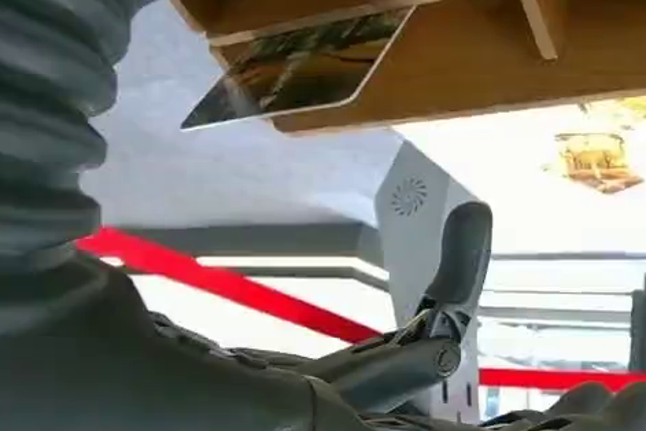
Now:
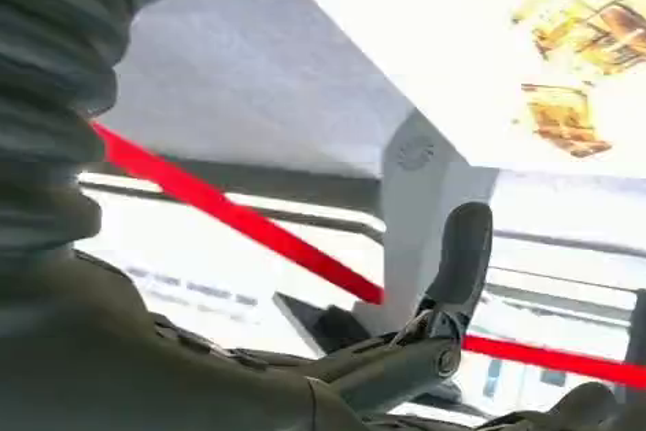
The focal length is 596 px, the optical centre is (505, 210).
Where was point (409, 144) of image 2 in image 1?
[400, 188]
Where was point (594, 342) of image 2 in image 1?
[596, 347]
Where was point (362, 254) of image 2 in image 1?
[350, 298]
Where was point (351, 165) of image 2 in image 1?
[334, 212]
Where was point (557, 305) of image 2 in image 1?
[556, 318]
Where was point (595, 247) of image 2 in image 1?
[586, 256]
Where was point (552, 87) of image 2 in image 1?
[587, 134]
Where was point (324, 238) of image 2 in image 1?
[306, 287]
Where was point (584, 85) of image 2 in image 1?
[622, 130]
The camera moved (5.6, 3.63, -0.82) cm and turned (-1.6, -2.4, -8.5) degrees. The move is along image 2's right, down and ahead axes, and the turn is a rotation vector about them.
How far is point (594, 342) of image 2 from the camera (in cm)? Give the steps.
Same point in image 1: (596, 347)
Lens distortion: small
Without the rotation = (596, 347) rotated by (1.6, 2.4, 8.5) degrees = (601, 344)
Parallax in x = 601 - 594 = 7 px, too small to triangulate
Depth by eye ≈ 386.1 cm
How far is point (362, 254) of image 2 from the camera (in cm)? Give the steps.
Same point in image 1: (350, 298)
Lens distortion: small
Without the rotation = (350, 298) rotated by (1.6, 2.4, 8.5) degrees = (367, 259)
Parallax in x = 367 - 362 = 5 px, too small to triangulate
Depth by eye ≈ 345.9 cm
